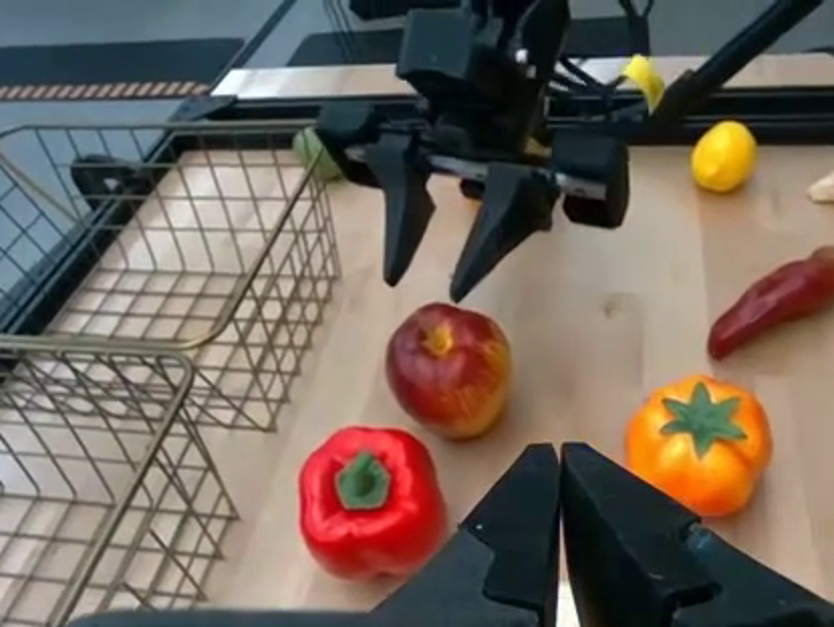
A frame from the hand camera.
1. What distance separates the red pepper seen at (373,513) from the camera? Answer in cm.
32.4 cm
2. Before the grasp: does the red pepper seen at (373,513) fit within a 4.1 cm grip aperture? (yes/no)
no
